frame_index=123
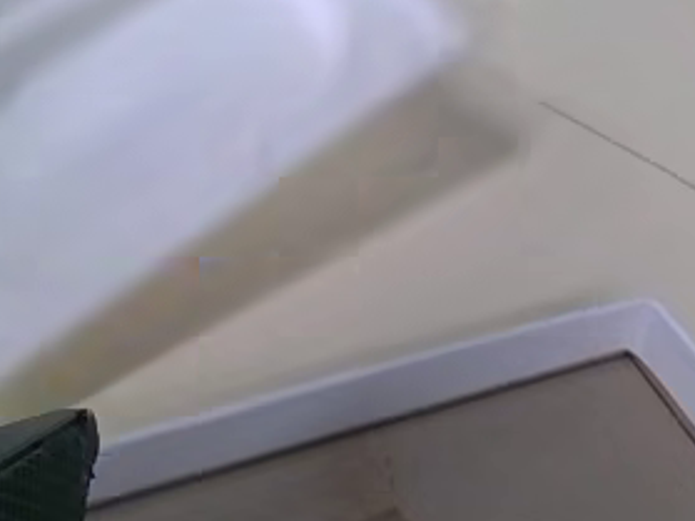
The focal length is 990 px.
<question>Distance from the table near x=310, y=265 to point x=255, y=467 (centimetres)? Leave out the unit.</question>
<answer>6.0</answer>
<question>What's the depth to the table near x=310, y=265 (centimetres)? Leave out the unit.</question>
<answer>24.5</answer>
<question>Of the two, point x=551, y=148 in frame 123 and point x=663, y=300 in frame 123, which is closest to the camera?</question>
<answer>point x=663, y=300 in frame 123</answer>
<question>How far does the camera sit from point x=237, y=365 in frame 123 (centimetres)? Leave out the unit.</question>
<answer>22.0</answer>
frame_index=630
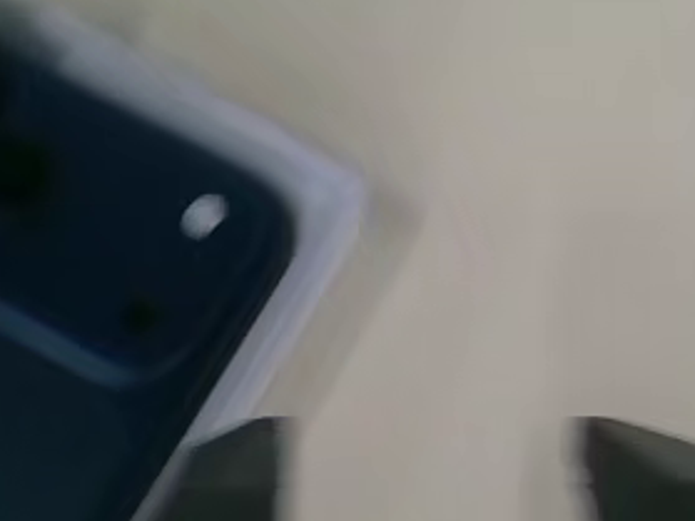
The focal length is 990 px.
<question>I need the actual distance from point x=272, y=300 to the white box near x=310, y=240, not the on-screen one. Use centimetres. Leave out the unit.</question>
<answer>1.1</answer>
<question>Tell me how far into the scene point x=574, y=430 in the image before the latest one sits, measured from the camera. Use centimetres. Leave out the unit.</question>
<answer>21.6</answer>
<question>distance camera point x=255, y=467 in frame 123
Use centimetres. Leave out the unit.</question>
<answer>20.2</answer>
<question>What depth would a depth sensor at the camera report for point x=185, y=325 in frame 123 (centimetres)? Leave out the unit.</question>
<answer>22.8</answer>
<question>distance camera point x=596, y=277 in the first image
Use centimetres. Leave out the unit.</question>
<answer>24.9</answer>
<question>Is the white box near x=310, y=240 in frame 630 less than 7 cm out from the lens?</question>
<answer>no</answer>
